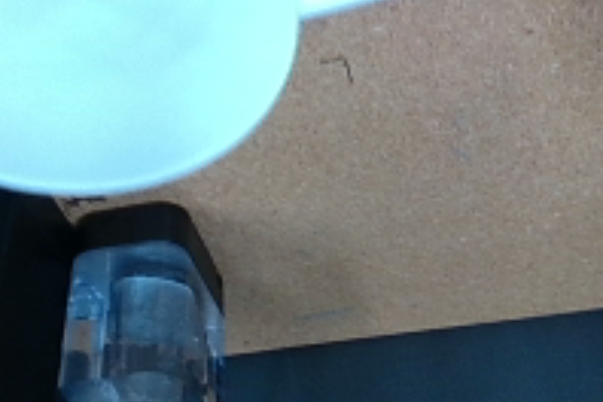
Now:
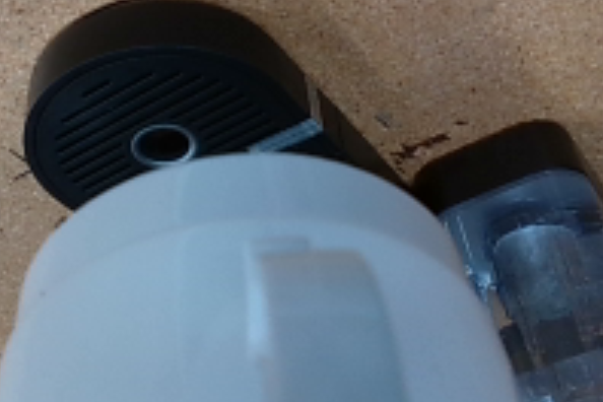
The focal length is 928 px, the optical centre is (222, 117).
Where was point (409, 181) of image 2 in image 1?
[73, 222]
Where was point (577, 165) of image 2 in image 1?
[184, 242]
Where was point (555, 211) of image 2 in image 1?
[163, 270]
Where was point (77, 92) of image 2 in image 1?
out of view
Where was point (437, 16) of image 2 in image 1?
hidden
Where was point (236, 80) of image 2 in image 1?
out of view
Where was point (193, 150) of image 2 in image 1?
out of view
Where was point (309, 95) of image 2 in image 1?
out of view
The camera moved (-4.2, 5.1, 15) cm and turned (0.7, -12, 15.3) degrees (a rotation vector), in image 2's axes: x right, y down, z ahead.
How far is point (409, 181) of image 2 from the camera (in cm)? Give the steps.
In image 1: (73, 222)
Lens distortion: small
With the camera's turn undone = (73, 222) rotated by (-0.7, 12, -15.3) degrees = (301, 242)
Disparity in x = 301 - 409 = -108 px
Pixels from centre = 301 - 222 = 79 px
Depth = (focal length * move right - pixels from centre * move ahead) / disparity = (928 * (-4.2) - 79 * 15) / (-108) = (-3897.6 - 1185) / (-108) = -5082.6 / (-108) = 47.1 cm
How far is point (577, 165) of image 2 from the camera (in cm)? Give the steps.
In image 1: (184, 242)
Lens distortion: small
With the camera's turn undone = (184, 242) rotated by (-0.7, 12, -15.3) degrees = (415, 235)
Disparity in x = 415 - 577 = -162 px
Pixels from centre = 415 - 222 = 193 px
Depth = (focal length * move right - pixels from centre * move ahead) / disparity = (928 * (-4.2) - 193 * 15) / (-162) = (-3897.6 - 2895) / (-162) = -6792.6 / (-162) = 41.9 cm
